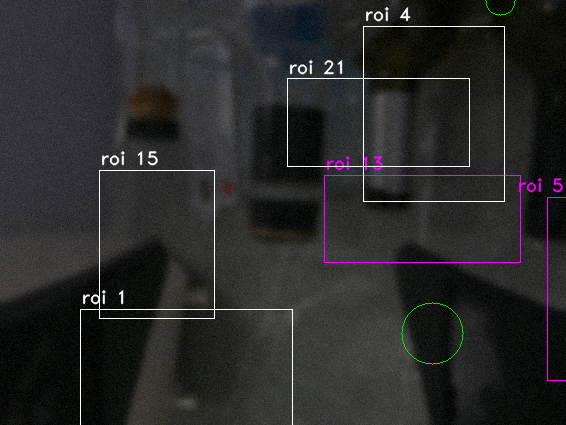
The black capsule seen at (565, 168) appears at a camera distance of 17.6 centimetres.
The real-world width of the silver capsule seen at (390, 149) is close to 2.6 centimetres.
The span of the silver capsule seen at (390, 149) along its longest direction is 5.8 centimetres.
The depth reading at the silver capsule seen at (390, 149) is 23.2 centimetres.
